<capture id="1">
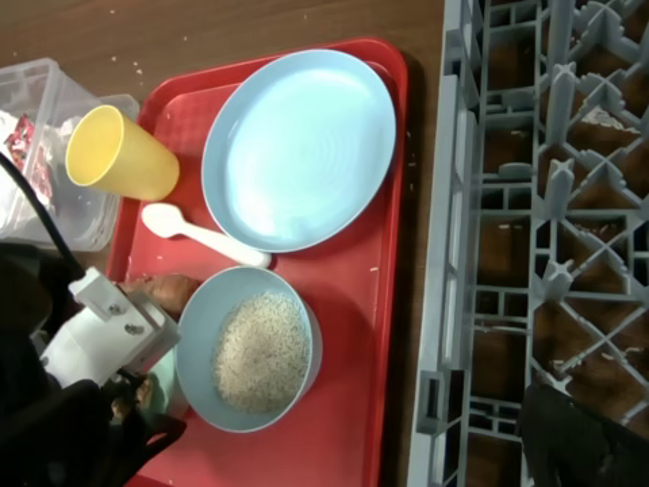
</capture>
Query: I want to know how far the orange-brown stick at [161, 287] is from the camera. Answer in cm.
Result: 37.7
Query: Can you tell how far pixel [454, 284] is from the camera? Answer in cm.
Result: 23.7
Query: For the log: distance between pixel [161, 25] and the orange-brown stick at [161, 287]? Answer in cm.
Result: 34.3
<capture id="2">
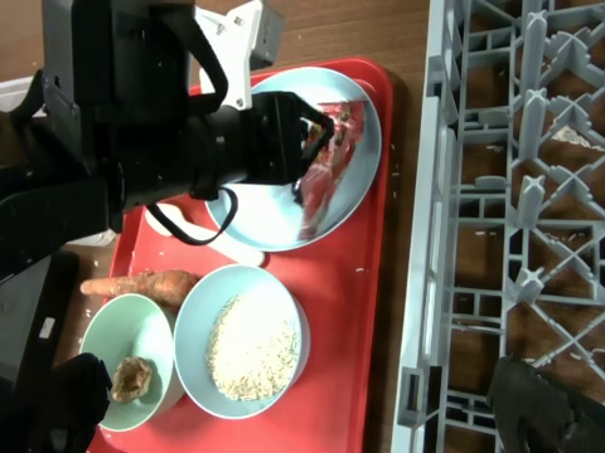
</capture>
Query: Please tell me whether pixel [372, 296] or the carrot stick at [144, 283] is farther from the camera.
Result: carrot stick at [144, 283]
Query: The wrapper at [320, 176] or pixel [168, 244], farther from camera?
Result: pixel [168, 244]
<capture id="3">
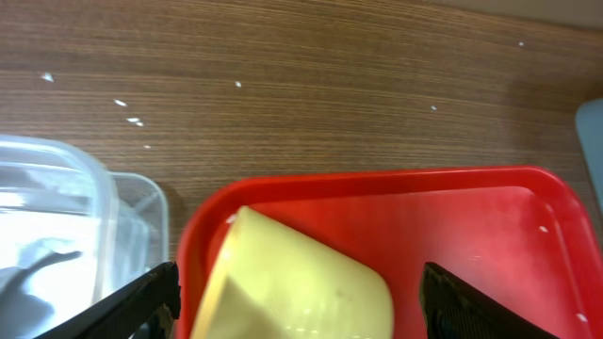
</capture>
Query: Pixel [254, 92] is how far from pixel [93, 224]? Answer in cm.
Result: 13.2
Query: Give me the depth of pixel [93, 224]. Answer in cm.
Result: 17.6
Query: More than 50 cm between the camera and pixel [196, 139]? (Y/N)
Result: N
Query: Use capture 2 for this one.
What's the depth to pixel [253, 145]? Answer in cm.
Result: 28.5
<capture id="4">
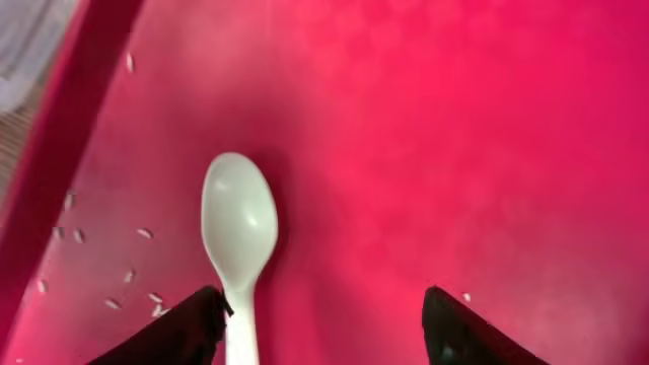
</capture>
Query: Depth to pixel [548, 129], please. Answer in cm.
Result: 13.9
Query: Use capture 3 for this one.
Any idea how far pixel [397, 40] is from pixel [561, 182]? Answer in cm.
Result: 17.7
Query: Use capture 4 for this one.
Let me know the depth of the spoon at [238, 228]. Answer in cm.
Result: 14.3
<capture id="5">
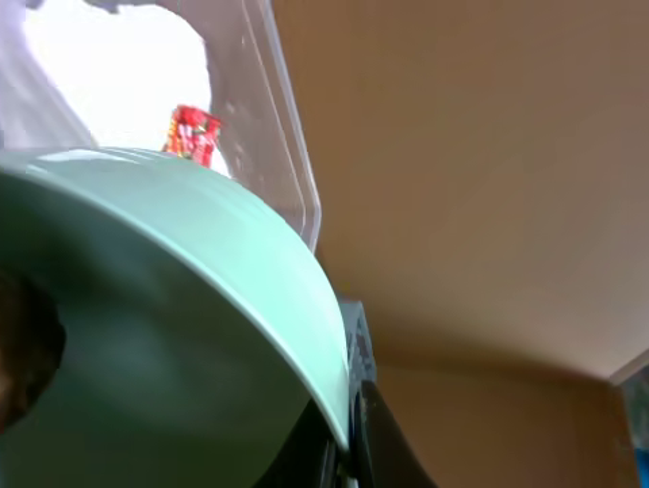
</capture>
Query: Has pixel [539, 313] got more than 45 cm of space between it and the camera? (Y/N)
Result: Y
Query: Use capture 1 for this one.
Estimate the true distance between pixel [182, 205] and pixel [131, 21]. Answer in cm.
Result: 29.2
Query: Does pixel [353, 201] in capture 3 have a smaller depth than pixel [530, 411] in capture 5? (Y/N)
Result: Y
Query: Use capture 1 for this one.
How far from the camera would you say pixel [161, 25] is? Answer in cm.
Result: 52.5
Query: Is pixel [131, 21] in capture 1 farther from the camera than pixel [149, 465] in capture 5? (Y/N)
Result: Y
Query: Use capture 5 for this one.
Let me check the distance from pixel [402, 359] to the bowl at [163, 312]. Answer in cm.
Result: 119.9
